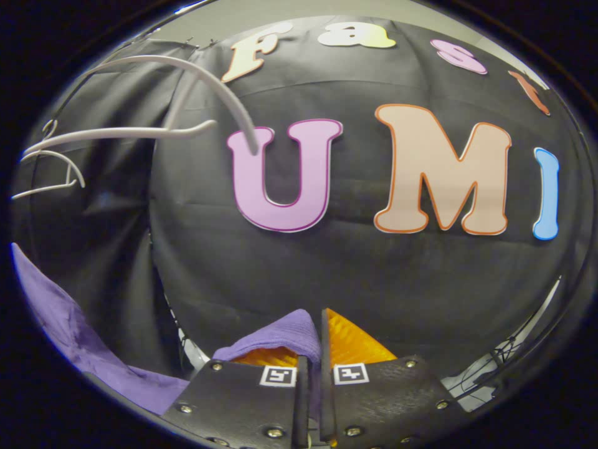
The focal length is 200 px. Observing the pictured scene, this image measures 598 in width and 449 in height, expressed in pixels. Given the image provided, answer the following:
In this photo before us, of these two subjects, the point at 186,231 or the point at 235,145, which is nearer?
the point at 235,145

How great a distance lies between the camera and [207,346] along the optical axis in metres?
0.621

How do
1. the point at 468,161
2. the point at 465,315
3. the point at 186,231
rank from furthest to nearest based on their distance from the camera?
the point at 186,231 > the point at 465,315 > the point at 468,161

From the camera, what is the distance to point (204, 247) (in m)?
0.532

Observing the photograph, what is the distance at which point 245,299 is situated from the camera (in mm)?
519

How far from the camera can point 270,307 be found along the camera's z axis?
0.500m

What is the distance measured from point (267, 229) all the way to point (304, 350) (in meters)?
0.401

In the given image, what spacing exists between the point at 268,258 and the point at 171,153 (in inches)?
19.64

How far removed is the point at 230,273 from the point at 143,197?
43.6 cm

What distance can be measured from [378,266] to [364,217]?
128mm

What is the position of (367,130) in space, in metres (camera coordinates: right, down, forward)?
(0.140, -0.225, 0.358)

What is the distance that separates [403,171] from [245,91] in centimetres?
50.2

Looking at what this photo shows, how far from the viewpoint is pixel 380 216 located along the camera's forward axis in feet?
1.241

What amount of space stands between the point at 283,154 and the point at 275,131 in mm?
73

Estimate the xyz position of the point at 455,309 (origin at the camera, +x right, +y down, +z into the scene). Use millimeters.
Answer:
(405, 251, 353)

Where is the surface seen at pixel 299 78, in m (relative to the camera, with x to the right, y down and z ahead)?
(-0.006, -0.432, 0.388)

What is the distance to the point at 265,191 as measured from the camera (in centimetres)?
47.1

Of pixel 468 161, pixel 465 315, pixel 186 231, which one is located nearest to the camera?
pixel 468 161

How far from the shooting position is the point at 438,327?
1.220 feet

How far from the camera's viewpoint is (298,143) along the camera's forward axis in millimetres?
421

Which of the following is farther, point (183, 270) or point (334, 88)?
point (183, 270)

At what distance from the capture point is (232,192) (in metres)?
0.493

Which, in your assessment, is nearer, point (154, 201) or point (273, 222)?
point (273, 222)
